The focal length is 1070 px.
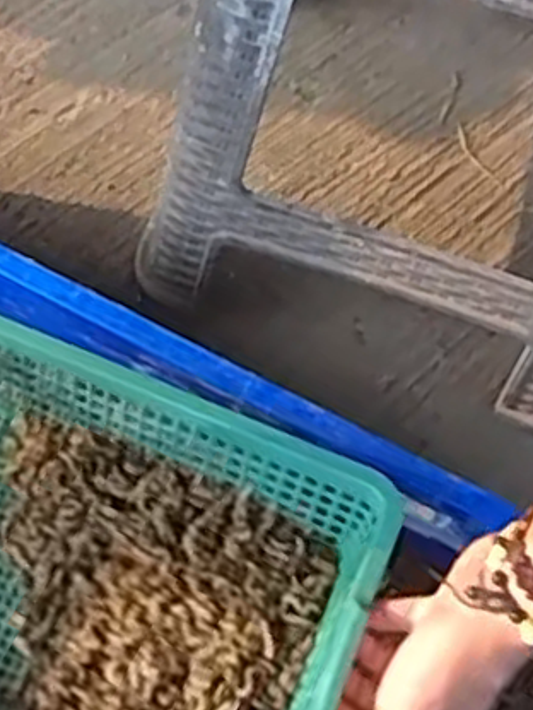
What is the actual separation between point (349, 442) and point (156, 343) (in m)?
0.13

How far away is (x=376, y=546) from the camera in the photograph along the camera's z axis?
1.849 feet

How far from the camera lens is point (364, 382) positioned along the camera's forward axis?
2.863 feet

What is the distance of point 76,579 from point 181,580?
6.1cm

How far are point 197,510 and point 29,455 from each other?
4.33 inches

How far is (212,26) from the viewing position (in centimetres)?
59.7

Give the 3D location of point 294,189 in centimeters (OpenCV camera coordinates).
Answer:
(2.5, -14.6, 93.5)

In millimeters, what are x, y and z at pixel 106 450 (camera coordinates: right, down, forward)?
(-95, 56, 630)

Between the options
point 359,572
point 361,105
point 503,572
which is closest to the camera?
point 503,572

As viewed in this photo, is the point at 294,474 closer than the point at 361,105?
Yes

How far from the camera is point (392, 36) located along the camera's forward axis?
1.00 m

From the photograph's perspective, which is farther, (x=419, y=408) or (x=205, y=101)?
(x=419, y=408)

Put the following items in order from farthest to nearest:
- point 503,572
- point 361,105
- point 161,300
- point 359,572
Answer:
1. point 361,105
2. point 161,300
3. point 359,572
4. point 503,572

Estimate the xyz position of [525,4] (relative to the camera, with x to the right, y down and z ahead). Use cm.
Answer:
(12.4, -16.8, 51.0)

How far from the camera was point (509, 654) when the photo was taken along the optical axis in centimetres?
44.3

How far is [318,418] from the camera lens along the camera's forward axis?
640 millimetres

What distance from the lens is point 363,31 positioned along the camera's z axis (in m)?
1.00

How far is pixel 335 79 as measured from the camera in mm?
976

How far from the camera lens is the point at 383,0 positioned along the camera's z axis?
3.331 ft

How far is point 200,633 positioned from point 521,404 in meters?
0.37

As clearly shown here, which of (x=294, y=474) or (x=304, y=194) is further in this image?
(x=304, y=194)

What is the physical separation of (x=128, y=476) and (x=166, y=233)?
23.8 centimetres

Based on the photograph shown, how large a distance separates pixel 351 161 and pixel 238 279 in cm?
16.4
